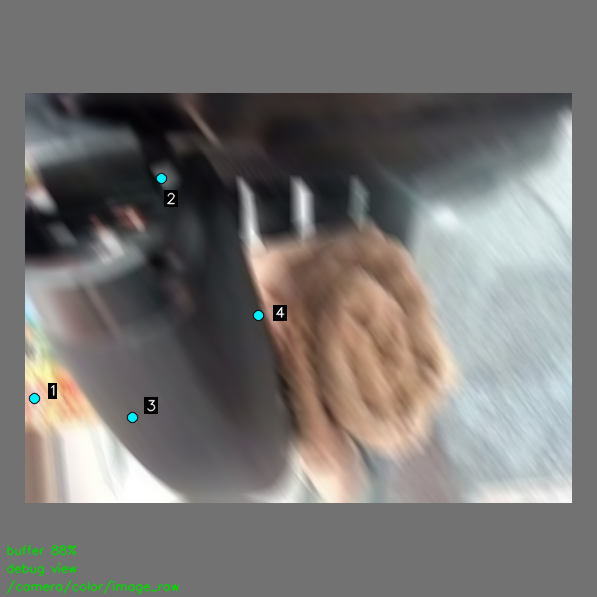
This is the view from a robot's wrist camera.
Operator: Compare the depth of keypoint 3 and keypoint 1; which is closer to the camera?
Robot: Keypoint 3.
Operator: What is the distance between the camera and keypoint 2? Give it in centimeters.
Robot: Approx. 5.8 centimeters.
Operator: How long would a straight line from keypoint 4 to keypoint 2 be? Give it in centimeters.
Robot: Approx. 3.1 centimeters.
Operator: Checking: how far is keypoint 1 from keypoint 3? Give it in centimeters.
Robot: Approx. 51.0 centimeters.
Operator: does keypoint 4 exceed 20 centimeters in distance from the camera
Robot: No.
